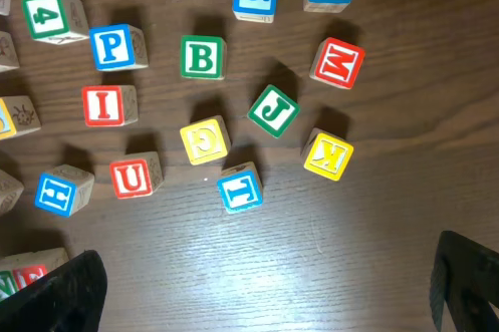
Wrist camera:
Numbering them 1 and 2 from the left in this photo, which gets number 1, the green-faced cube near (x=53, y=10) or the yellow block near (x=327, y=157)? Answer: the green-faced cube
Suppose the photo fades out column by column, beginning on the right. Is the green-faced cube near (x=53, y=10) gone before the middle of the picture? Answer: no
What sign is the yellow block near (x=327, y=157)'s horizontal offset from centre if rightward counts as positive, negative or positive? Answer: positive
